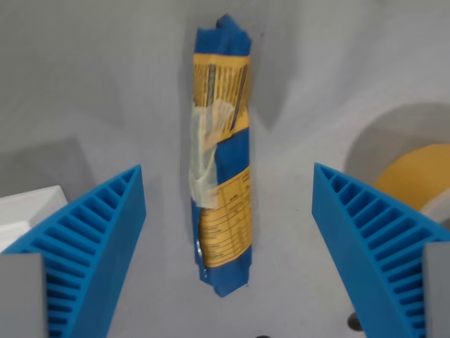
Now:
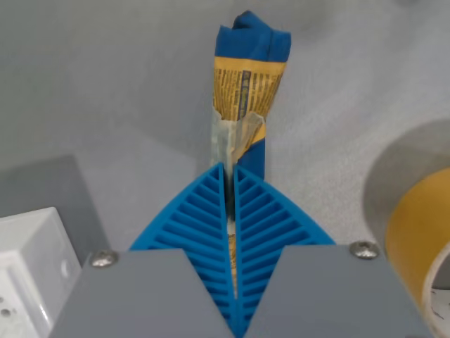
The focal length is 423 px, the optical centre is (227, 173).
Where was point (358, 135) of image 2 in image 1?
[338, 118]
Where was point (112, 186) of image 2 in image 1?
[111, 166]
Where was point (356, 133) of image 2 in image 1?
[336, 116]
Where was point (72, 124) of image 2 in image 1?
[74, 108]
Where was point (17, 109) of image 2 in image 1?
[25, 94]
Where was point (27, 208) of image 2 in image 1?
[33, 187]
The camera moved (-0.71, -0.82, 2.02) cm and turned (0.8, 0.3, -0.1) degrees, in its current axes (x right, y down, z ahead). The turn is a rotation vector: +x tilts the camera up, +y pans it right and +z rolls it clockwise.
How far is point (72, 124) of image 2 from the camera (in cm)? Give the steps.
Same point in image 1: (74, 108)
Lens distortion: small
Without the rotation = (74, 108) rotated by (-0.8, -0.3, 0.1) degrees = (72, 114)
Disparity in y = 114 - 124 = -10 px
Pixels from centre = 114 - 173 = -59 px
Depth = (focal length · move down - pixels from centre · move ahead) / disparity = (423 · (-0.82) - (-59) · 2.02) / (-10) = (-346.86 - (-119.18)) / (-10) = -227.68 / (-10) = 22.8 cm
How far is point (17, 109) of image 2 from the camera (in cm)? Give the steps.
Same point in image 1: (25, 94)
Lens distortion: small
Without the rotation = (25, 94) rotated by (-0.8, -0.3, 0.1) degrees = (23, 100)
Disparity in y = 100 - 109 = -9 px, too small to triangulate
Depth by eye ≈ 21.9 cm
